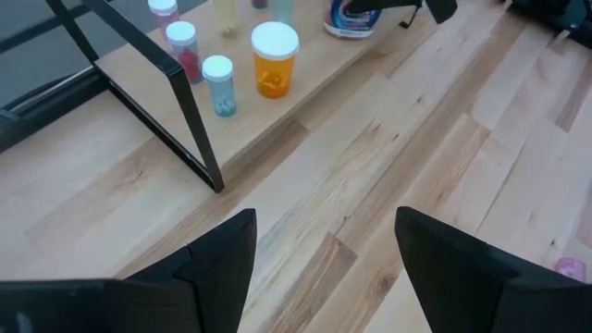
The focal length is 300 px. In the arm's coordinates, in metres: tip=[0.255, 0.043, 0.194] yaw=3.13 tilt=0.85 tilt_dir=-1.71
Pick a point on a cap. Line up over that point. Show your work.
Cap: at (274, 36)
Spot straight below the gripper: (279, 288)
Error right in the picture ≈ -0.021 m
Error up in the picture ≈ 0.213 m
Picture right, in the arm's axes = (cos(yaw), sin(yaw)) = (cos(3.13), sin(3.13)) = (-1.000, 0.012)
Picture up, in the arm's axes = (-sin(yaw), cos(yaw)) = (-0.012, -1.000)
Move = error right × picture right + error up × picture up = -0.021 × (-1.000, 0.012) + 0.213 × (-0.012, -1.000) = (0.018, -0.213) m
Target = tip + move = (0.255, 0.043) + (0.018, -0.213) = (0.273, -0.170) m
Length of the move = √(0.018² + (-0.213)²) = 0.214 m
Lined up already (within 0.02 m)? 0.214 ≥ 0.02, so no
